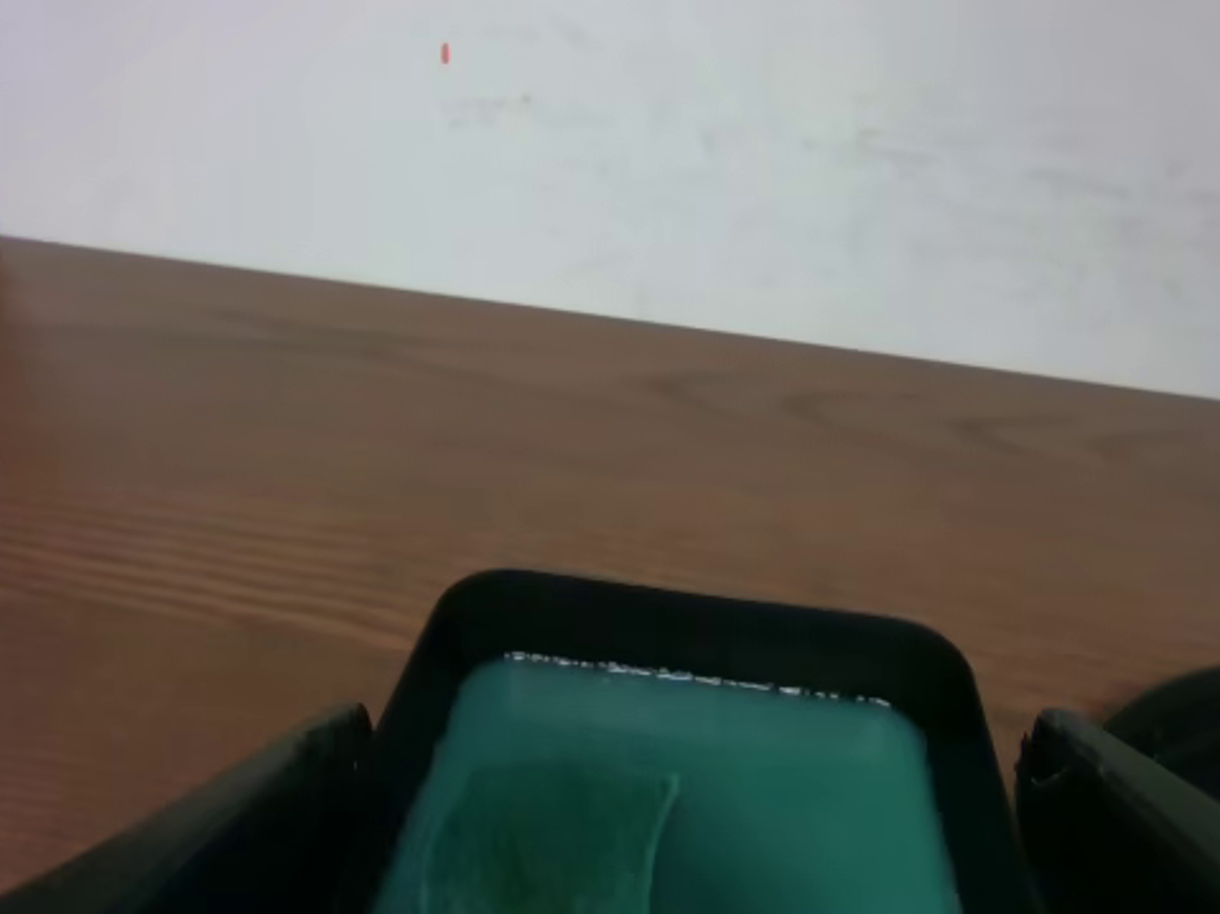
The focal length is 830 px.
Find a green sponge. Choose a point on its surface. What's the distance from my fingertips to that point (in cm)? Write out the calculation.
Where the fingertips would meet: at (694, 750), depth ≈ 9.5 cm
Green sponge: at (551, 828), depth ≈ 24.6 cm
Ahead = object depth − fingertip depth = 24.6 − 9.5 = 15.1 cm
Right of the fingertips ≈ -4.4 cm
Down from the fingertips ≈ 7.7 cm
Distance = √(ahead² + right² + down²) = √(15.1² + (-4.4)² + 7.7²) = 17.5 cm
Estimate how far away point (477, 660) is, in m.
0.312
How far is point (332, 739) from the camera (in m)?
0.085
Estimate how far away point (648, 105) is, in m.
0.531
